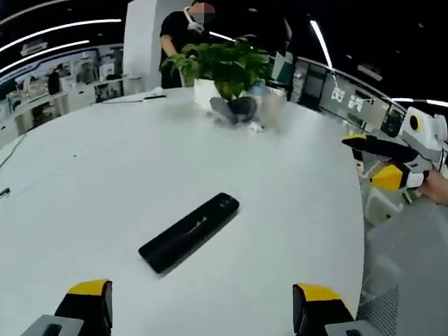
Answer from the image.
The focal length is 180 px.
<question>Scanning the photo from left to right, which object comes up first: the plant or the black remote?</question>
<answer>the black remote</answer>
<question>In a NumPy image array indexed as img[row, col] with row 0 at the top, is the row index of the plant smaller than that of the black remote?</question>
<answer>yes</answer>
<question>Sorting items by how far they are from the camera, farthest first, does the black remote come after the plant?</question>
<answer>yes</answer>
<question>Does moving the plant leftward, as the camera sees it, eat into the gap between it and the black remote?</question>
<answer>yes</answer>
